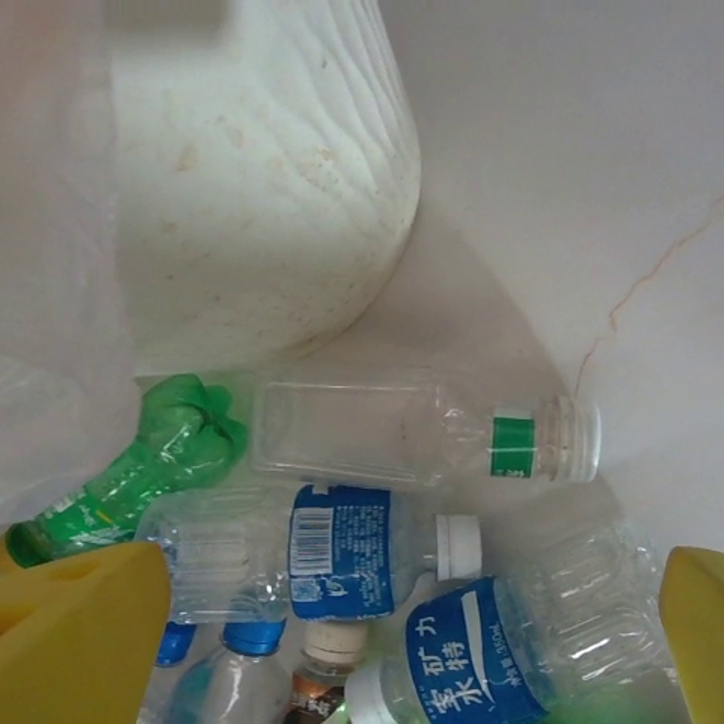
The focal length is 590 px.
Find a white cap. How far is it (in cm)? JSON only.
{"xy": [459, 531], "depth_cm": 27.4}
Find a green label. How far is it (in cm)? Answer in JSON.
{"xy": [512, 444], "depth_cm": 26.6}
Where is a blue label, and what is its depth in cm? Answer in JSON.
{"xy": [338, 566], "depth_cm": 26.1}
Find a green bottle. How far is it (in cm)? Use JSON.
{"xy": [187, 445], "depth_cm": 29.5}
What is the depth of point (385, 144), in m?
0.241
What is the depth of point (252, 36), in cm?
12.7
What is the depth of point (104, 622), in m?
0.077
